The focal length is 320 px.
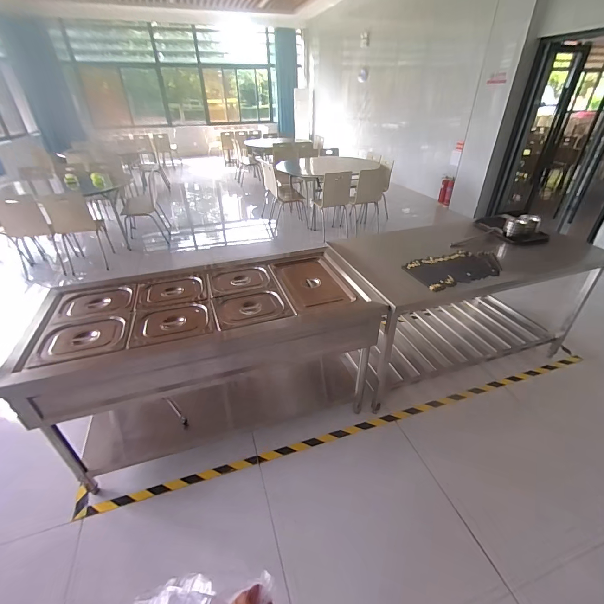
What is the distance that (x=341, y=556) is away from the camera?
1.35m

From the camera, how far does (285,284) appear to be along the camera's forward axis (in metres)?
1.62

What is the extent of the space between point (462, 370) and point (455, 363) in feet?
0.25

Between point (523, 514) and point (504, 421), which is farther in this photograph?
point (504, 421)

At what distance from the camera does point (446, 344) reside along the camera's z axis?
208.3 centimetres

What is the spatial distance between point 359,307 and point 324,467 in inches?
33.74

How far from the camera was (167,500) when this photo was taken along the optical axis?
1501 millimetres

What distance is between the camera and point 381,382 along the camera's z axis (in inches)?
66.63

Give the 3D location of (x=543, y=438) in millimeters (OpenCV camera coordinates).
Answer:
(1333, 750, 1740)

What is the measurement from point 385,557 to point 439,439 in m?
0.66

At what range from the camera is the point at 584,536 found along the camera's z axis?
1341 mm

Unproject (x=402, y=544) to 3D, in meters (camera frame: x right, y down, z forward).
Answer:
(0.447, 1.074, 1.399)

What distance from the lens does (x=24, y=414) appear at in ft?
3.69

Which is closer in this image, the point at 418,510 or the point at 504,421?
the point at 418,510

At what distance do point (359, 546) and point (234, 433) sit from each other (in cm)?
76.7

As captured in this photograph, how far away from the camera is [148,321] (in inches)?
51.99

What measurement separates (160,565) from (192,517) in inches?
8.19

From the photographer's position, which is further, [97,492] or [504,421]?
[504,421]

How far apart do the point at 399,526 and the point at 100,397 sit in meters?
1.43

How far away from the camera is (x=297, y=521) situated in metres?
1.45

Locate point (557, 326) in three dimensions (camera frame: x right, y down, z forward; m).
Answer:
(1.737, 0.169, 2.147)
